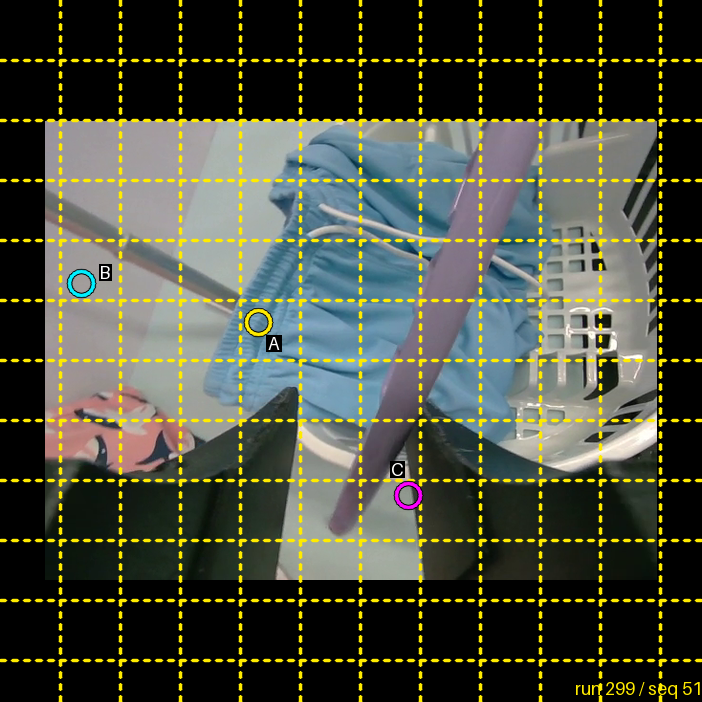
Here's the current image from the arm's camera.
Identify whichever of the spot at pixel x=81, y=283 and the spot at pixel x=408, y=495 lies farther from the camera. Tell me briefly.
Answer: Probably the spot at pixel x=81, y=283.
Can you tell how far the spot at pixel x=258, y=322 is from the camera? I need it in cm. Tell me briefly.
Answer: The depth is 31.7 centimeters.
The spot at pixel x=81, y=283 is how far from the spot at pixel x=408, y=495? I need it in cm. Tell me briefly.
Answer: The distance is about 58.9 centimeters.
